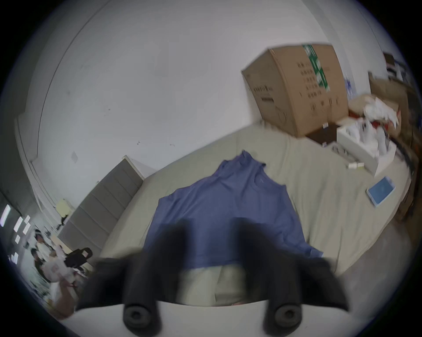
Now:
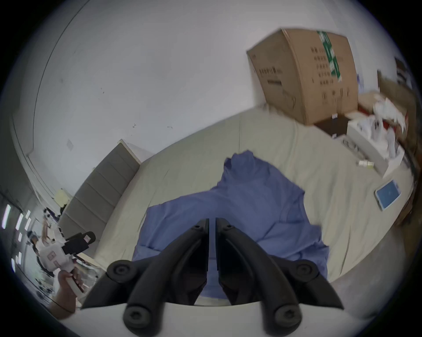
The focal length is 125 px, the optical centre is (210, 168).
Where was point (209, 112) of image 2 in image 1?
[209, 130]
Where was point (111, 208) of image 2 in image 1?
[115, 220]
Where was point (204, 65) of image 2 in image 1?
[203, 86]
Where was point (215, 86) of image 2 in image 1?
[214, 106]
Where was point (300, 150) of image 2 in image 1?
[292, 159]
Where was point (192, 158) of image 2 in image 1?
[195, 173]
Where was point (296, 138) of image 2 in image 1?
[289, 149]
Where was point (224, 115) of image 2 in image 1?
[223, 133]
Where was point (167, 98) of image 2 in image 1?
[170, 117]
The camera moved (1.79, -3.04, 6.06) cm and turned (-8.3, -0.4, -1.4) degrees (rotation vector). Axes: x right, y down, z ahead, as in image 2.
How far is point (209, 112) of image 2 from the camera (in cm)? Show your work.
Match in image 1: (209, 130)
Lens distortion: small
Without the rotation = (209, 130) rotated by (8.3, 0.4, 1.4) degrees = (211, 109)
Shift in y = 109 - 112 = -3 px, too small to triangulate
Depth by eye ≈ 104.4 cm
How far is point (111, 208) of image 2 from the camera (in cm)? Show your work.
Match in image 1: (115, 220)
Lens distortion: too large to triangulate
Depth by eye ≈ 83.1 cm
